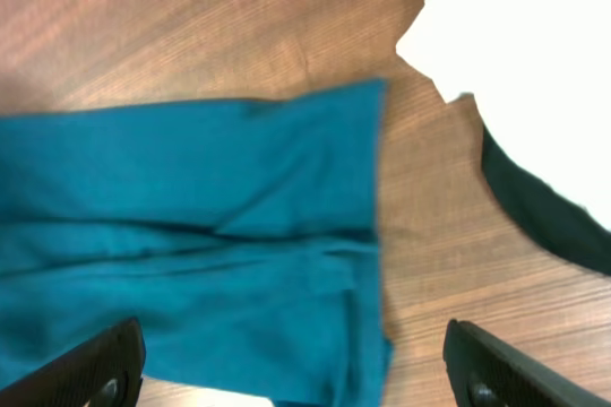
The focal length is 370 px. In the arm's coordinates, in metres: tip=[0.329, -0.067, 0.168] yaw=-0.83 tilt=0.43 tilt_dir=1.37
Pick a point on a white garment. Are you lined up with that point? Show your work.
White garment: at (558, 61)
Going straight down, the gripper lands at: (366, 231)
Error right in the image ≈ 0.106 m
Error up in the image ≈ 0.106 m
Image right, in the arm's axes = (cos(yaw), sin(yaw)) = (cos(-0.83), sin(-0.83)) = (0.675, -0.738)
Image up, in the arm's axes = (-sin(yaw), cos(yaw)) = (0.738, 0.675)
Move = error right × image right + error up × image up = 0.106 × (0.675, -0.738) + 0.106 × (0.738, 0.675) = (0.150, -0.007) m
New position = tip + move = (0.329, -0.067) + (0.150, -0.007) = (0.479, -0.074) m
Distance to move = √(0.150² + (-0.007)²) = 0.150 m
Lined up (within 0.02 m)? 0.150 ≥ 0.02, so no
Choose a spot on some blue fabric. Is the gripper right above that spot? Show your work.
Blue fabric: at (171, 214)
Going straight down, the gripper lands at: (366, 231)
Error right in the image ≈ -0.164 m
Error up in the image ≈ 0.006 m
Image right, in the arm's axes = (cos(yaw), sin(yaw)) = (cos(-0.83), sin(-0.83)) = (0.675, -0.738)
Image up, in the arm's axes = (-sin(yaw), cos(yaw)) = (0.738, 0.675)
Move = error right × image right + error up × image up = -0.164 × (0.675, -0.738) + 0.006 × (0.738, 0.675) = (-0.106, 0.125) m
New position = tip + move = (0.329, -0.067) + (-0.106, 0.125) = (0.223, 0.058) m
Distance to move = √((-0.106)² + 0.125²) = 0.164 m
Lined up (within 0.02 m)? 0.164 ≥ 0.02, so no
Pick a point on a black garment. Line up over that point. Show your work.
Black garment: at (556, 222)
Going straight down, the gripper lands at: (366, 231)
Error right in the image ≈ 0.118 m
Error up in the image ≈ 0.012 m
Image right, in the arm's axes = (cos(yaw), sin(yaw)) = (cos(-0.83), sin(-0.83)) = (0.675, -0.738)
Image up, in the arm's axes = (-sin(yaw), cos(yaw)) = (0.738, 0.675)
Move = error right × image right + error up × image up = 0.118 × (0.675, -0.738) + 0.012 × (0.738, 0.675) = (0.089, -0.079) m
New position = tip + move = (0.329, -0.067) + (0.089, -0.079) = (0.418, -0.146) m
Distance to move = √(0.089² + (-0.079)²) = 0.119 m
Lined up before the move (within 0.02 m)? 0.119 ≥ 0.02, so no
